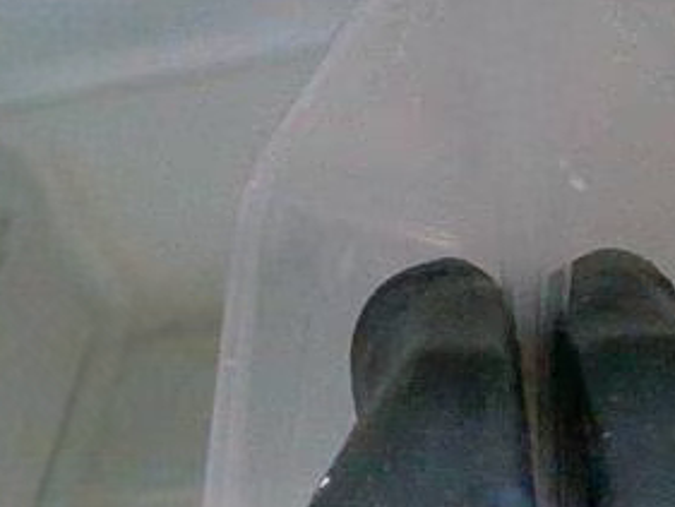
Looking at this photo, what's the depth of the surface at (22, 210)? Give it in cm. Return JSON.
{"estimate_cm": 47.3}

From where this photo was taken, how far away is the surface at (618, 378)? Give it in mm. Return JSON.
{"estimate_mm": 69}

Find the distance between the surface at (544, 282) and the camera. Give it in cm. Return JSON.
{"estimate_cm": 9.1}

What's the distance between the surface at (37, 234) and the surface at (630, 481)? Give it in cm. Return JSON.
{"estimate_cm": 45.3}

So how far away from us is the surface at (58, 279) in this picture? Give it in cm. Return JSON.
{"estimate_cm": 50.6}

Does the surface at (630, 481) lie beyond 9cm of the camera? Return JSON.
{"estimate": false}

